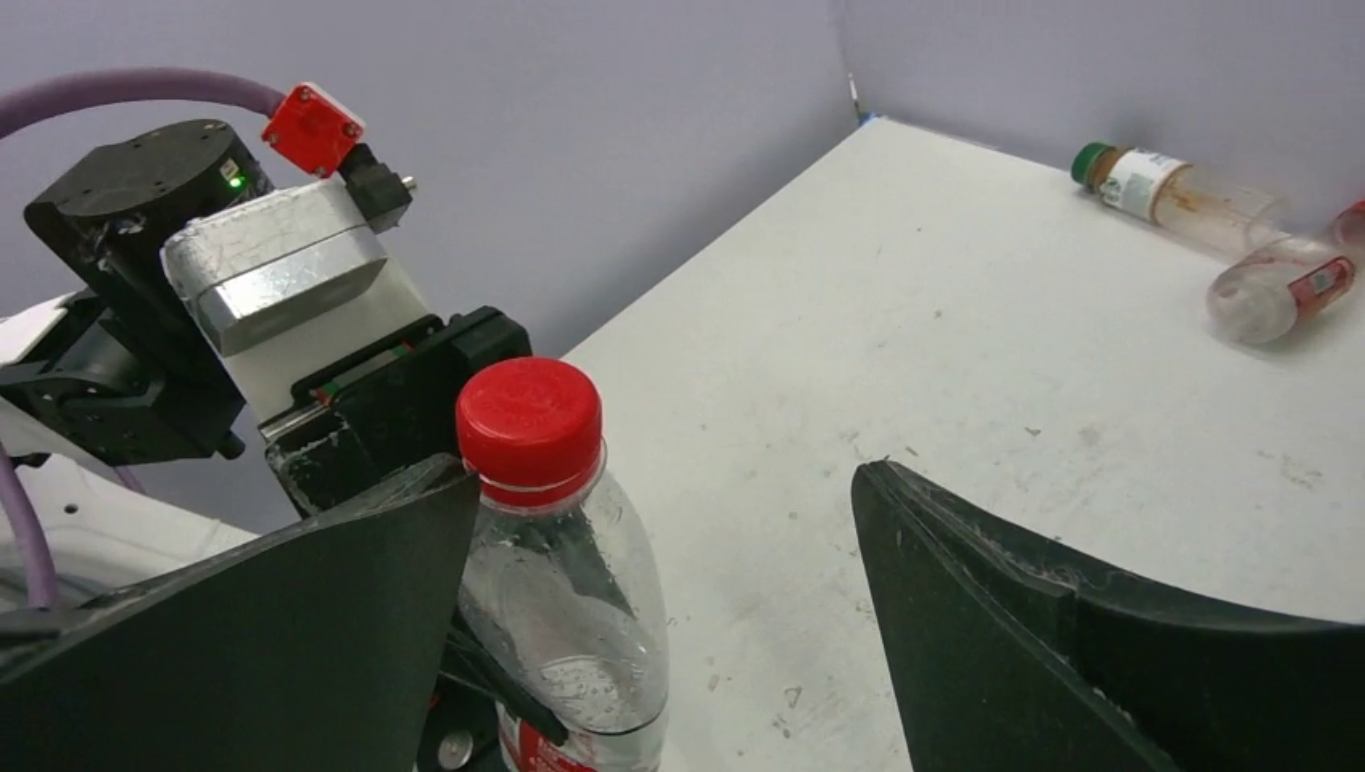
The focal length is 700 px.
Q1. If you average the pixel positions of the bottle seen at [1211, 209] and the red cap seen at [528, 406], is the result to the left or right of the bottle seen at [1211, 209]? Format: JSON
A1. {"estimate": "left"}

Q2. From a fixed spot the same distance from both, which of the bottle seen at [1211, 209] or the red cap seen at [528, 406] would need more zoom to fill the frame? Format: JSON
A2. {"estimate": "the red cap"}

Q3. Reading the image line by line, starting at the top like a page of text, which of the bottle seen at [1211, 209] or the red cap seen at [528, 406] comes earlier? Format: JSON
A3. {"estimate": "the bottle"}

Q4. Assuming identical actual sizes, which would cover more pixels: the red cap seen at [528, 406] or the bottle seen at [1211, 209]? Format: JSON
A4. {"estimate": "the red cap"}

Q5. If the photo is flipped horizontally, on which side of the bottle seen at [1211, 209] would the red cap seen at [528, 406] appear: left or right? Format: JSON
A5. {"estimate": "right"}

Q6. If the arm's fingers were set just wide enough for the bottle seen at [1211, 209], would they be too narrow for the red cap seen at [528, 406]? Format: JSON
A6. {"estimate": "no"}

